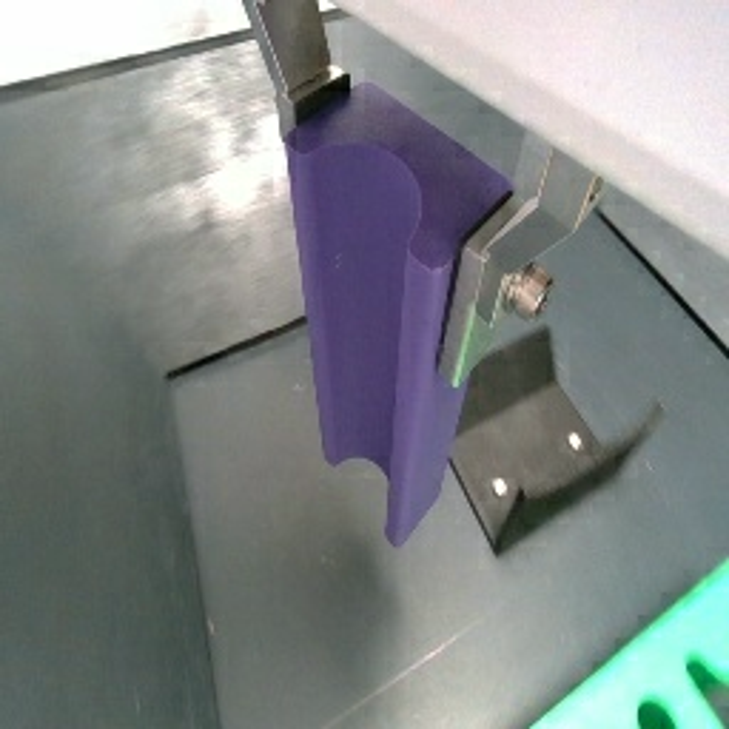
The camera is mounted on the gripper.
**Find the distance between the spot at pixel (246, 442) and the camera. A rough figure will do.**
15 inches

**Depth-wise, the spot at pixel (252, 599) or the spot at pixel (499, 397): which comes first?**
the spot at pixel (252, 599)

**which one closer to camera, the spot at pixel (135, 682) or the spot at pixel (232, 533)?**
the spot at pixel (135, 682)

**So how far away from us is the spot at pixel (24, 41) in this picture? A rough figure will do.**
15 inches

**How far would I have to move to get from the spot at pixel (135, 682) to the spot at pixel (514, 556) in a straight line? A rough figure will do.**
10 inches

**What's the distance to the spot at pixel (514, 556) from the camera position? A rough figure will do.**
13 inches

